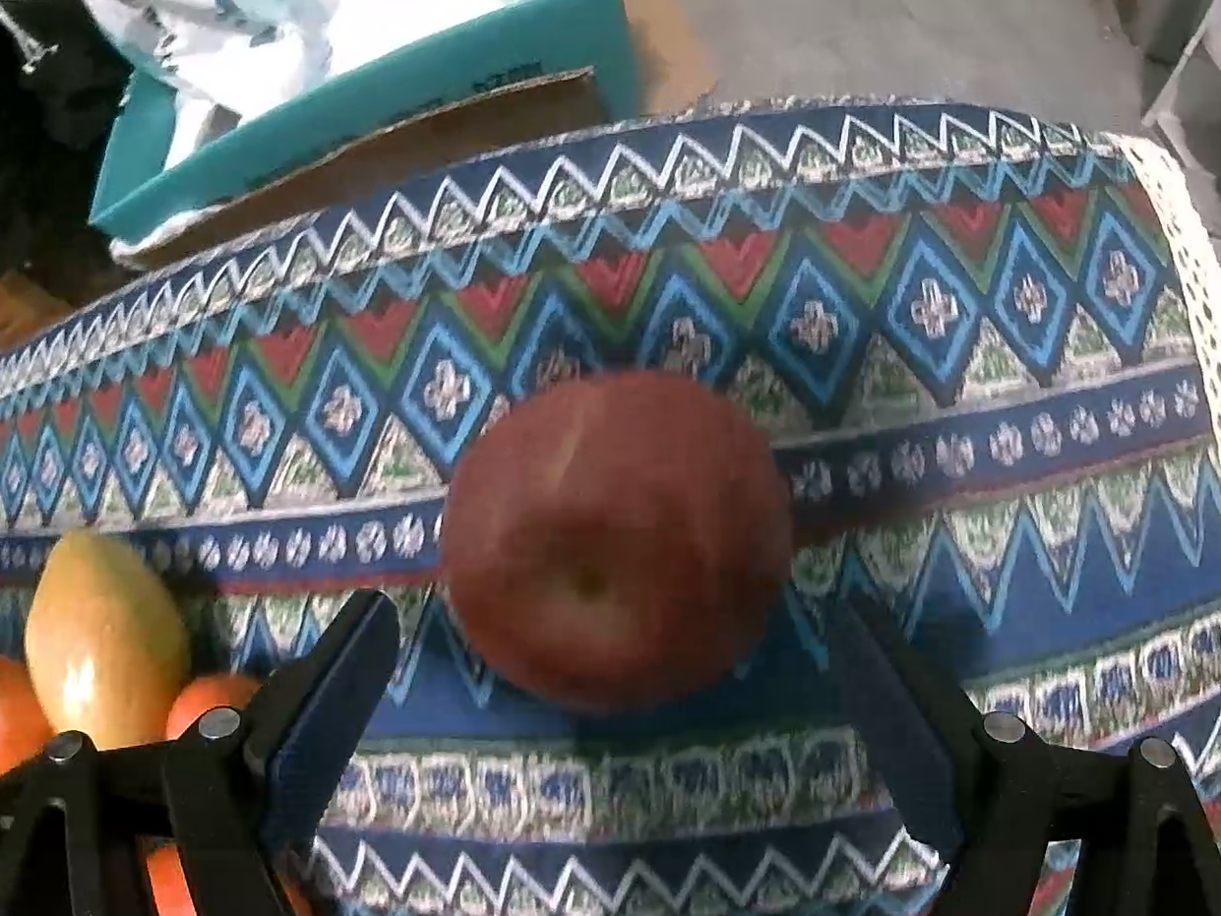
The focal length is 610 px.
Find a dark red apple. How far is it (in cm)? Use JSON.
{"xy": [620, 519], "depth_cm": 10.1}
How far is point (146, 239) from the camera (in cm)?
29.0
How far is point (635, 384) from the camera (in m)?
0.112
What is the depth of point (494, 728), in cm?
15.6
